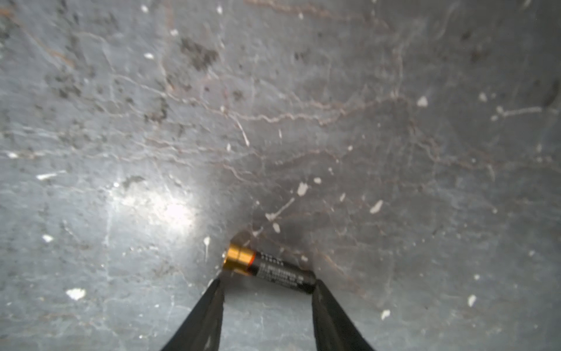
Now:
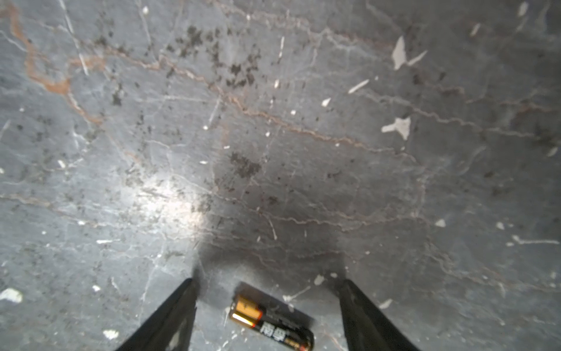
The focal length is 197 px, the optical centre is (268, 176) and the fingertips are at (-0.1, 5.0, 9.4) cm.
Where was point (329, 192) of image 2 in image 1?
[299, 77]
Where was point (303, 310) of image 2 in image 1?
[290, 228]
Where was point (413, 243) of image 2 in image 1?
[397, 130]
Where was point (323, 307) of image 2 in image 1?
[311, 221]
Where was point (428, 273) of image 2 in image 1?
[416, 164]
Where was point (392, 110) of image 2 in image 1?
out of view
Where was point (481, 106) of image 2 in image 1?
out of view
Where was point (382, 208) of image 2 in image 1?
[359, 91]
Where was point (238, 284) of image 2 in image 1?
[213, 207]
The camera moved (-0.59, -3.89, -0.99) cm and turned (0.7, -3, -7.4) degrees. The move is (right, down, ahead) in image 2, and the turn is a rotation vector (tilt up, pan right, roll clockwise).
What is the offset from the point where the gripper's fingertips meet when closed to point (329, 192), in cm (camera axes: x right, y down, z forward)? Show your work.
Match in image 1: (299, 77)
Lens distortion: small
Corrected for the turn = (299, 77) rotated by (-0.7, 3, 7.4) degrees = (322, 84)
Disparity in y = 84 - 192 = -108 px
Pixels from centre = 84 - 176 = -92 px
Depth = (focal length × move down - pixels from centre × move ahead) / disparity = (197 × (-3.89) - (-92) × (-0.99)) / (-108) = (-766.33 - 91.08) / (-108) = -857.41 / (-108) = 7.9 cm
Right of the camera = (x - centre x) × depth / focal length = (329 - 268) × 7.9 / 197 = 2.4 cm
Down from the camera = (y - centre y) × depth / focal length = (192 - 176) × 7.9 / 197 = 0.6 cm
From the fingertips = (right, down, depth) - fingertips = (2.4, 0.6, 7.9) - (-0.1, 5.0, 9.4) = (2.5, -4.4, -1.5) cm
Between the fingers? no
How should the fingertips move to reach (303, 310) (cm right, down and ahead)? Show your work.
Match in image 1: (290, 228)
Lens distortion: small
Corrected for the turn = (290, 228) rotated by (-0.7, 3, 7.4) degrees = (293, 234)
Disparity in y = 234 - 310 = -76 px
Pixels from centre = 234 - 176 = 58 px
Depth = (focal length × move down - pixels from centre × move ahead) / disparity = (197 × (-3.89) - 58 × (-0.99)) / (-76) = (-766.33 - (-57.42)) / (-76) = -708.91 / (-76) = 9.3 cm
Right of the camera ≈ 1.7 cm
Down from the camera ≈ 6.0 cm
From the fingertips = (right, down, depth) - fingertips = (1.7, 6.0, 9.3) - (-0.1, 5.0, 9.4) = (1.8, 1.0, -0.1) cm
Between the fingers? yes
